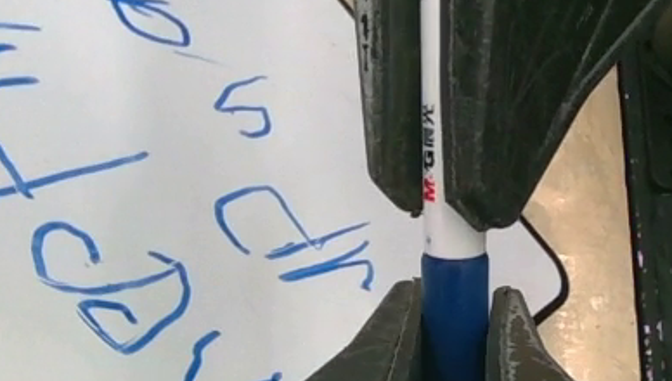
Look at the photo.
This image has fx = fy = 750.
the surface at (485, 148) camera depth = 4 in
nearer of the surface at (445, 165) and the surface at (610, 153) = the surface at (445, 165)
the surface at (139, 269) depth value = 11 in
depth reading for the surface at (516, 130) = 4 in
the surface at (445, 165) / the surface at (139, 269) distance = 8 in
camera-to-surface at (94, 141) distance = 12 in
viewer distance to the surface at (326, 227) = 14 in
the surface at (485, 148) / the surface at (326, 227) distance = 10 in
